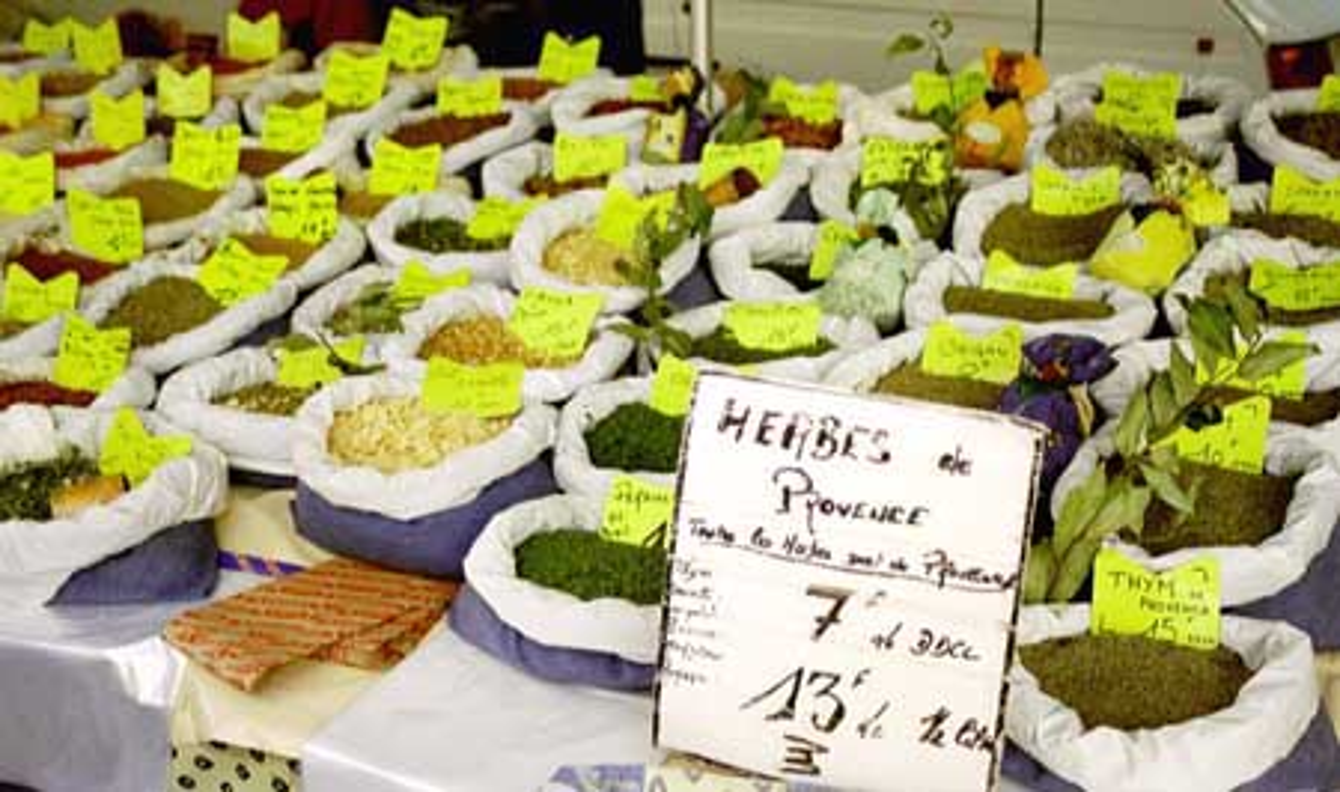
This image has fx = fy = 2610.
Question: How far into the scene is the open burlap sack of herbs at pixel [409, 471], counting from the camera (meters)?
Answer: 2.50 meters

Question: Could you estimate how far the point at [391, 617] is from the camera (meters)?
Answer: 2.40 meters

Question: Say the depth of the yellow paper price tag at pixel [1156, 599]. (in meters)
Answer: 2.24 meters

